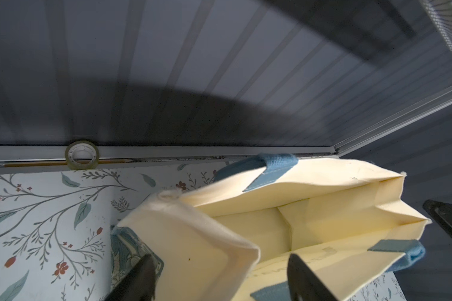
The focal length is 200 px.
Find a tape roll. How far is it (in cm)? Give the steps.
Location: (81, 153)
Edge pixels: (82, 140), (82, 169)
Span in the image = 169 − 140 = 29 px
Actual span ≈ 4.3 cm
Depth = focal length × actual span / span in the image = 200 × 4.3 / 29 = 29.7 cm
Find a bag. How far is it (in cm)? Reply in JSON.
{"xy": [323, 208], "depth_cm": 33.1}
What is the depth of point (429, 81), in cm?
45.8
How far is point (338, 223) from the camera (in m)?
0.31
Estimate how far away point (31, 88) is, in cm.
21.1
